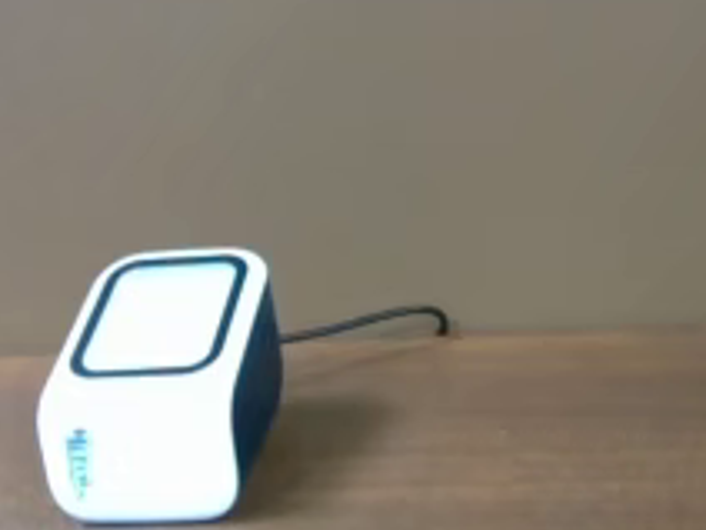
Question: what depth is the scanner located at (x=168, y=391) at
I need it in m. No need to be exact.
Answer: 0.48 m.

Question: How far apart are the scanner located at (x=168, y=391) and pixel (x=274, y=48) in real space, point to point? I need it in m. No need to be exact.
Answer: 0.22 m.

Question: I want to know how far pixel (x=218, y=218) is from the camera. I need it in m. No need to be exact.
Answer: 0.66 m.

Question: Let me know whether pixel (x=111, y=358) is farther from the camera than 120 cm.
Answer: No.

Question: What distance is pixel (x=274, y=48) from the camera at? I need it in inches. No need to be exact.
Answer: 24 in.

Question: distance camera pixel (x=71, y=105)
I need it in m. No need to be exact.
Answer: 0.65 m.

